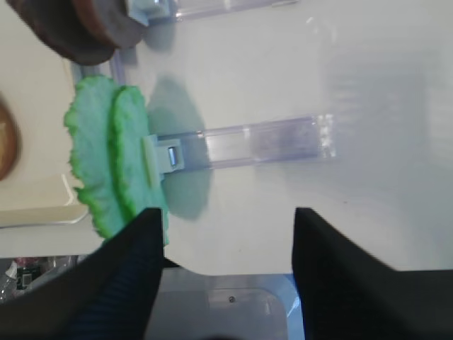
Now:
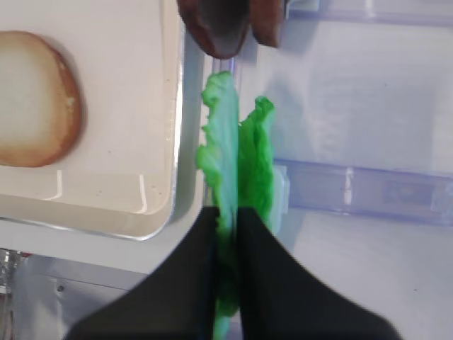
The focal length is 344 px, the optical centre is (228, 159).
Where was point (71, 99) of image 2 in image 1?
[3, 124]
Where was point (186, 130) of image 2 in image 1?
hidden
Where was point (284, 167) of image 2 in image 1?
[178, 139]
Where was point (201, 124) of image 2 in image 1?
hidden
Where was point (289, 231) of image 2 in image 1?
[197, 190]
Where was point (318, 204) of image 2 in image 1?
[214, 163]
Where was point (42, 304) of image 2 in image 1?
hidden
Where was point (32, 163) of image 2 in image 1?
out of view
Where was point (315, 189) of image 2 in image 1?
[208, 151]
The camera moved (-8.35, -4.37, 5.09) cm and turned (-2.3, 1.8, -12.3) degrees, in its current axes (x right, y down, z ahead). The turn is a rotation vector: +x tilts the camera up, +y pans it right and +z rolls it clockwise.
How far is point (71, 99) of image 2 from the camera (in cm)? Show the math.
In image 1: (3, 124)
Lens distortion: small
Corrected for the turn = (3, 124) rotated by (2.3, -1.8, 12.3) degrees = (0, 59)
Disparity in x = 0 - 71 = -71 px
Pixels from centre = 0 - 228 = -228 px
Depth = (focal length · move right - pixels from centre · move ahead) / disparity = (344 · (-8.35) - (-228) · 5.09) / (-71) = (-2872.4 - (-1160.52)) / (-71) = -1711.88 / (-71) = 24.1 cm
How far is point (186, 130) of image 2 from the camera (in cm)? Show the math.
In image 1: hidden, so can't triangulate
Depth ≈ 24.9 cm
